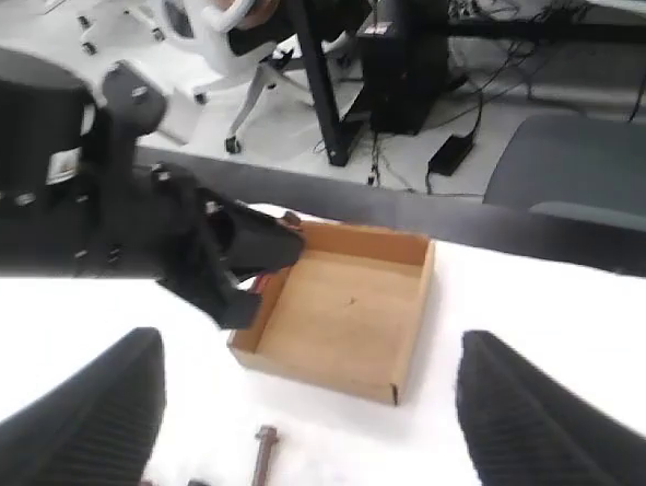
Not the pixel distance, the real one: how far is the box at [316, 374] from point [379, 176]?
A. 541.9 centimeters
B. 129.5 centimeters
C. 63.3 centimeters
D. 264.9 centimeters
B
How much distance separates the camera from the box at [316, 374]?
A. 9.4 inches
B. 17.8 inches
B
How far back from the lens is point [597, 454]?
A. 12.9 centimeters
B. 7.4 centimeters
B
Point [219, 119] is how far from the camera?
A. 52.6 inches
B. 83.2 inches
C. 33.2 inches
B
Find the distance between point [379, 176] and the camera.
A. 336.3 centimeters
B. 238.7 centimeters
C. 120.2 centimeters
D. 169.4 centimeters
D
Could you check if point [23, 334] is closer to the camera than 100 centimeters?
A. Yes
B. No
A
